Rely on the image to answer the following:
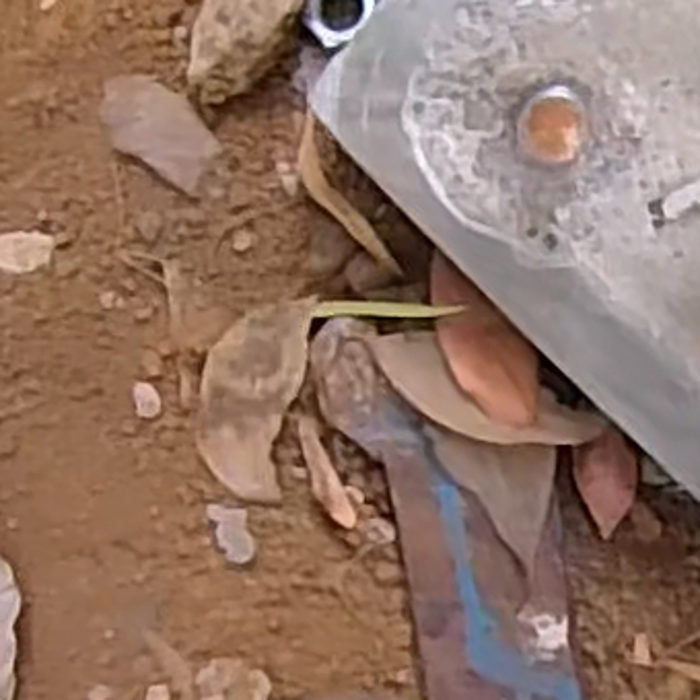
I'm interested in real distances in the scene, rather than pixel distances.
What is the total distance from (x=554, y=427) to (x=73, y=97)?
20.0 cm

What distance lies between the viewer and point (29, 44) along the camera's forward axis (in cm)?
46.8

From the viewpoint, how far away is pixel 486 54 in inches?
14.05

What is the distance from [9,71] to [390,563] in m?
0.213

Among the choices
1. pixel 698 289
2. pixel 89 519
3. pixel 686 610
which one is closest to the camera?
pixel 698 289

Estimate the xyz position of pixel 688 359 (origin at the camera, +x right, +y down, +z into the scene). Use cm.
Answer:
(9.1, 0.3, 36.1)

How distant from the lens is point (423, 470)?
431 mm

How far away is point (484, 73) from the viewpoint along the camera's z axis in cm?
35.8

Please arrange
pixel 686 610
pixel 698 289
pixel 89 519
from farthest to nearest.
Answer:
pixel 89 519, pixel 686 610, pixel 698 289

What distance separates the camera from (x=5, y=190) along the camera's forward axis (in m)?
0.471

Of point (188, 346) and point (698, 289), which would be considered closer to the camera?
point (698, 289)

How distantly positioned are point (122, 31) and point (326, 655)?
221 millimetres

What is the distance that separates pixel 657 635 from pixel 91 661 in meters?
0.190

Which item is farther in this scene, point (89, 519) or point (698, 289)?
point (89, 519)

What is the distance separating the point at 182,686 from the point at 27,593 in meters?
0.064

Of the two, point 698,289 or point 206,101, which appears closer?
point 698,289

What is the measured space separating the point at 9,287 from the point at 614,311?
216 millimetres

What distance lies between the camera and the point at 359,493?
450 millimetres

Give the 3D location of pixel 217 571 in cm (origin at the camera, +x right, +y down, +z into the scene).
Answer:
(-4.3, 7.3, 46.1)

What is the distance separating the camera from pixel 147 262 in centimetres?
46.0

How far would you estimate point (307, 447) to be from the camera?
446 millimetres

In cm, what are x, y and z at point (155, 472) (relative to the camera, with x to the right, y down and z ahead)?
(-6.5, 4.1, 46.7)

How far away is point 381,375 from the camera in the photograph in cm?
42.0
